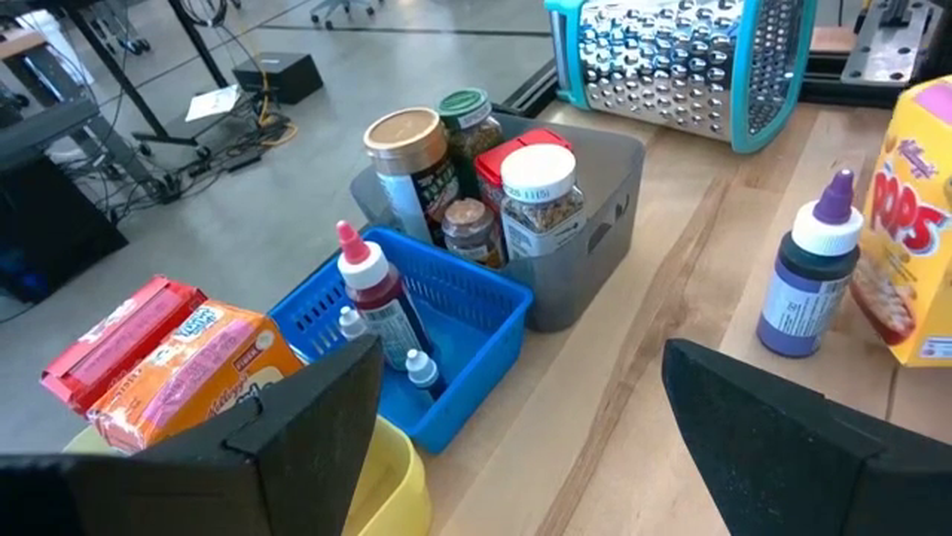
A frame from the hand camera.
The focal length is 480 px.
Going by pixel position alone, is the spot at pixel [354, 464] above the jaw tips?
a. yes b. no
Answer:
b.
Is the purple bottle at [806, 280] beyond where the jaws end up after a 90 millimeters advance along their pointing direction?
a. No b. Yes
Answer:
b.
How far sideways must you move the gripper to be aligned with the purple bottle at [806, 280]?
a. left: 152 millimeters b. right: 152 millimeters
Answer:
b.
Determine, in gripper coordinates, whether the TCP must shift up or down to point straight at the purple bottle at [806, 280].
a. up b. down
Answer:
b.
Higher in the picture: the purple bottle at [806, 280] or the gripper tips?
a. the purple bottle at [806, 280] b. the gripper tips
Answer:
a.
